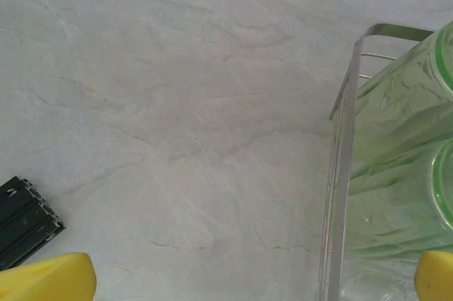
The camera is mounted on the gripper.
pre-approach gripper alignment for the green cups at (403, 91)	101 mm right / 14 mm up
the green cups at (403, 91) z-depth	213 mm
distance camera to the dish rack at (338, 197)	214 mm
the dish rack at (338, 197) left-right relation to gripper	right
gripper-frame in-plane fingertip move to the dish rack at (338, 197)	57 mm right / 51 mm down
